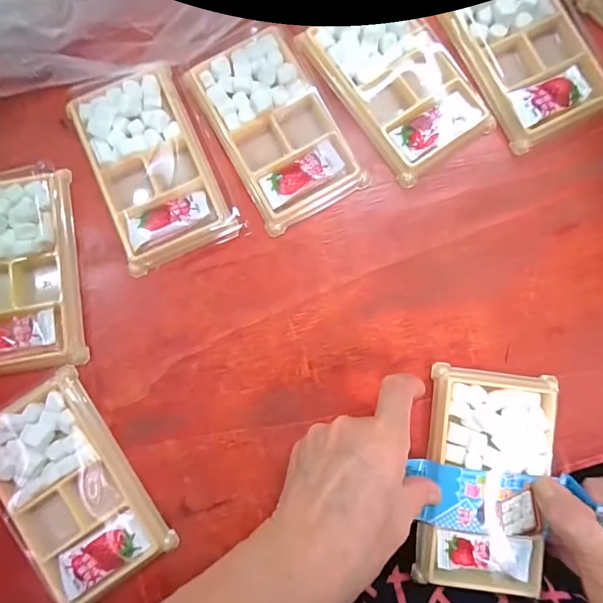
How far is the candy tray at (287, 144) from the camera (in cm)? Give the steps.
Edges: (230, 46), (321, 210)
True size: about 12.9 cm
Size in pixels = sqrt((321 - 230)^2 + (210 - 46)^2) = 188 px
Focal length: about 420 px
Depth = focal length * true size / size in pixels = 420 * 12.9 / 188 = 28.8 cm
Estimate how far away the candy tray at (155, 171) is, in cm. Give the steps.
Edges: (117, 79), (188, 252)
True size: about 12.7 cm
Size in pixels = sqrt((188 - 117)^2 + (252 - 79)^2) = 187 px
Depth = focal length * true size / size in pixels = 420 * 12.7 / 187 = 28.5 cm
